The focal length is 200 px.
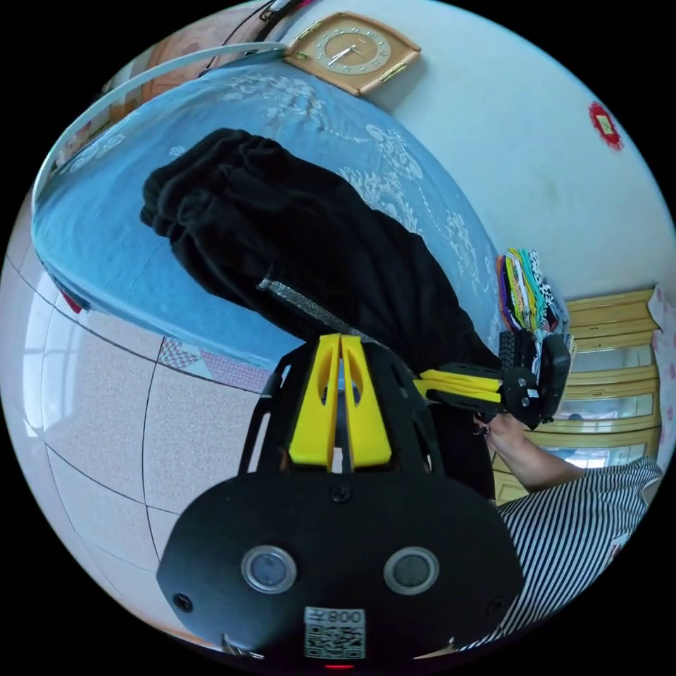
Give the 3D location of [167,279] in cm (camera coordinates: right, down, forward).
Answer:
(-25.0, -9.4, 21.1)

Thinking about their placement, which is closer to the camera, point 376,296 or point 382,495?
point 382,495

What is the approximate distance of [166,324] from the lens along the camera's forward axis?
0.230 meters

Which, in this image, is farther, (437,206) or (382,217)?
(437,206)

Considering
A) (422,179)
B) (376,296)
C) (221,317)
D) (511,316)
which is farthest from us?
(511,316)

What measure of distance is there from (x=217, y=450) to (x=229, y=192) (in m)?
1.162

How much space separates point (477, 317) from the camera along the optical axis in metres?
0.803

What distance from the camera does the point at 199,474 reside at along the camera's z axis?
0.792 metres

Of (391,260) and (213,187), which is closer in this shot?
(213,187)

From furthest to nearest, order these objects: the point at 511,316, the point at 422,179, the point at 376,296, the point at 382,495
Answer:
the point at 511,316 > the point at 422,179 > the point at 376,296 > the point at 382,495

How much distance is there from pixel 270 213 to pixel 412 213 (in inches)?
21.56

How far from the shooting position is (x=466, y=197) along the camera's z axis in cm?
99.2

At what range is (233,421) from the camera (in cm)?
93.0

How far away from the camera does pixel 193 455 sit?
0.791 metres

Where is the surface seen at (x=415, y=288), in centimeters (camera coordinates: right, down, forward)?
(17.9, -13.5, 44.8)

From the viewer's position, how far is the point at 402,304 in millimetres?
418

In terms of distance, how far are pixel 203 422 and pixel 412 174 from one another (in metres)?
1.515

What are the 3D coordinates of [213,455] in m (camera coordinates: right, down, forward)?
(-0.699, 0.609, 0.856)

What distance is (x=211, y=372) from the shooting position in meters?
0.872

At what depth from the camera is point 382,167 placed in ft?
1.652

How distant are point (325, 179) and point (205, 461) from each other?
1304 mm

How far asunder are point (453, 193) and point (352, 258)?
3.592 ft

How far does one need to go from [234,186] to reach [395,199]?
0.519 metres
